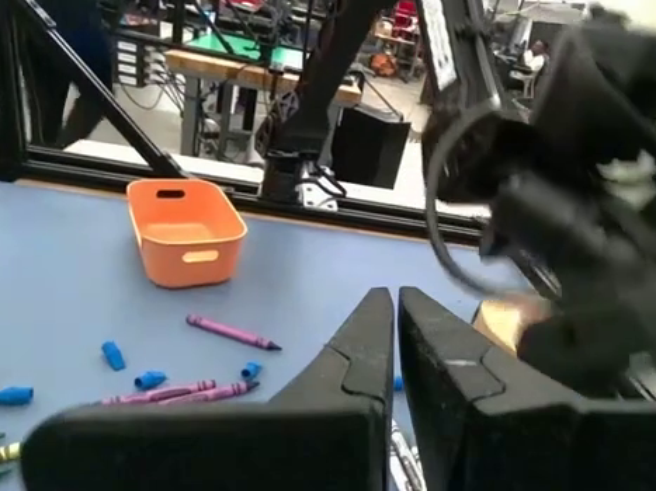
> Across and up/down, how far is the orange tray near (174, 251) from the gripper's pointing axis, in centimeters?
17.8 centimeters left; 11.0 centimeters down.
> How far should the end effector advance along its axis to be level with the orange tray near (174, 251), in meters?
0.305 meters.
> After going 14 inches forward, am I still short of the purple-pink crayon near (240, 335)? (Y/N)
N.
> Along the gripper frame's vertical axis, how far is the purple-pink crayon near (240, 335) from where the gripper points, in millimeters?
174 millimeters down.
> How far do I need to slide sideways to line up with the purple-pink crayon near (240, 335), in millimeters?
110 millimeters left.
